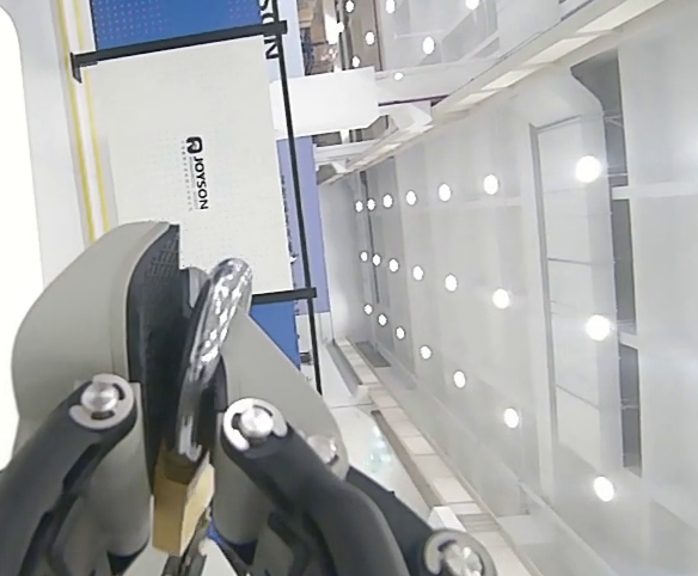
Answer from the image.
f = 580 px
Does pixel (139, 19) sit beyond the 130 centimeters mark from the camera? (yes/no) yes
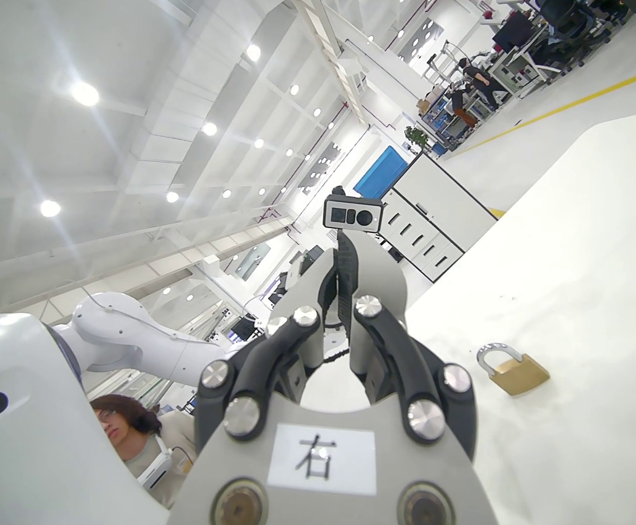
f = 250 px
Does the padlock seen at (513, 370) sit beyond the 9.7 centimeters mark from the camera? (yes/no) yes
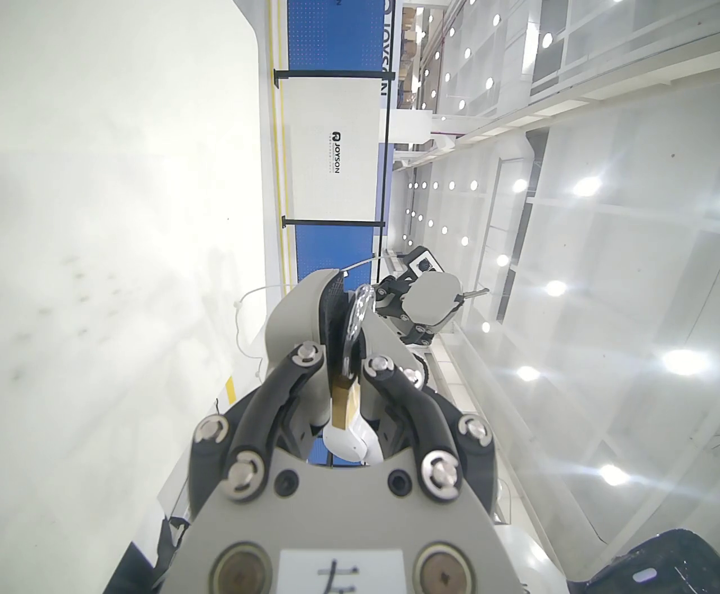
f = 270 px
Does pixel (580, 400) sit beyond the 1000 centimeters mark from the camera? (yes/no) no
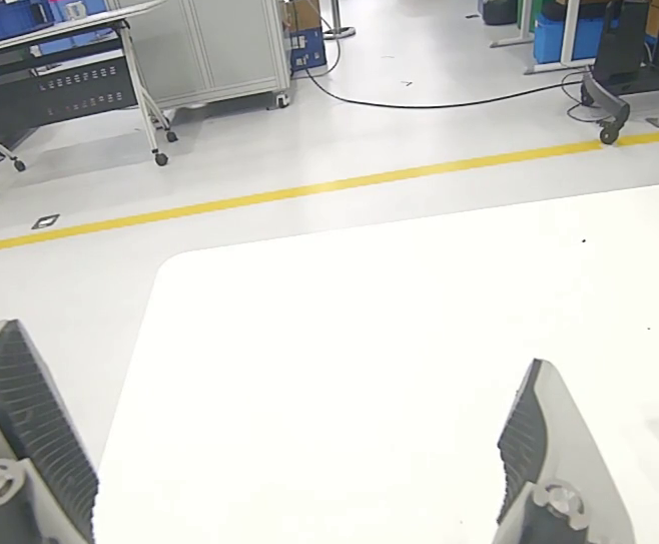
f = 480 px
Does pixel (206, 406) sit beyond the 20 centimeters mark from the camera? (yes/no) yes
